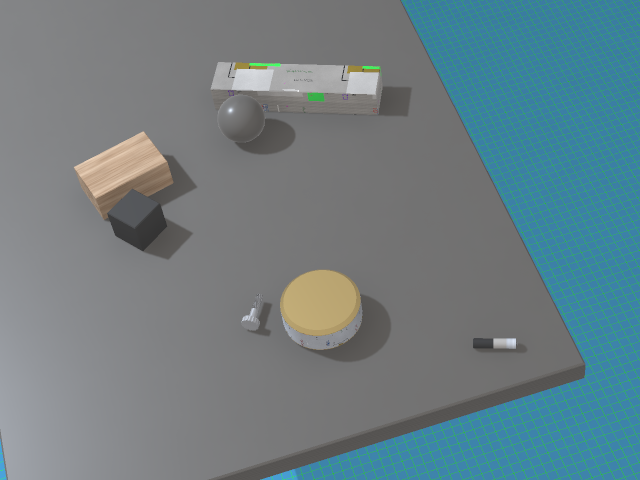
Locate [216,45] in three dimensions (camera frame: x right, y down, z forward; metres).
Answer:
(-0.132, -0.249, 1.687)

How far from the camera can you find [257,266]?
145.9 cm

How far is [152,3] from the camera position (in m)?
1.751

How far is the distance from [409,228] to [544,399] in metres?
0.890

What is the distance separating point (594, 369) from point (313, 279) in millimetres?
1031

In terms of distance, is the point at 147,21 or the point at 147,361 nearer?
the point at 147,361

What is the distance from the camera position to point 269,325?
1409mm

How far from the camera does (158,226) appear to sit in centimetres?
149.3

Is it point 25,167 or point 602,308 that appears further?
point 602,308

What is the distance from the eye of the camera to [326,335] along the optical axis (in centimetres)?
135.7

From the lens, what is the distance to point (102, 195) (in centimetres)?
149.7

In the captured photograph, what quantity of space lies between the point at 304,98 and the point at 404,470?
0.856 m

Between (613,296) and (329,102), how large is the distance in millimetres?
992

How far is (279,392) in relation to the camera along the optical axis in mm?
1355

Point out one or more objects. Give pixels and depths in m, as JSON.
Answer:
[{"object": "battery", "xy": [494, 343], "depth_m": 1.352}, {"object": "block", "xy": [137, 219], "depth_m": 1.464}]

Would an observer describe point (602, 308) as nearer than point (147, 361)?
No

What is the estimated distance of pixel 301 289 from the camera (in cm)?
139.0

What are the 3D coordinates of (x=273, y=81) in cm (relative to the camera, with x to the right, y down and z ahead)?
(-5.6, -19.0, 158.3)
